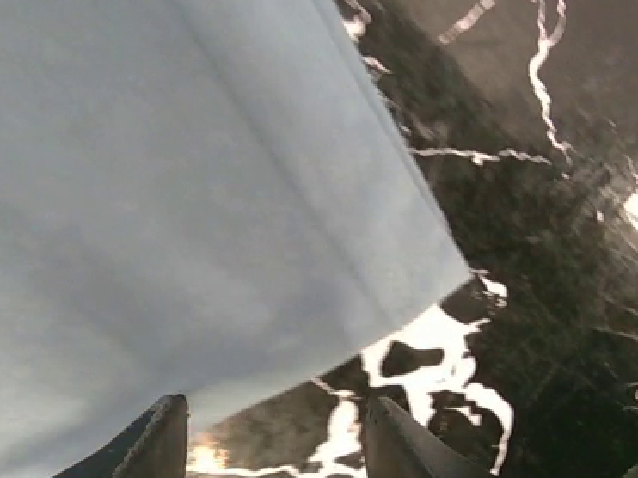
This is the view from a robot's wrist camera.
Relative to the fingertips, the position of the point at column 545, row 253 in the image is higher.
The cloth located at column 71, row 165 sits 6.7 cm from the gripper's fingertips.
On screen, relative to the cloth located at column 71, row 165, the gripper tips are lower.
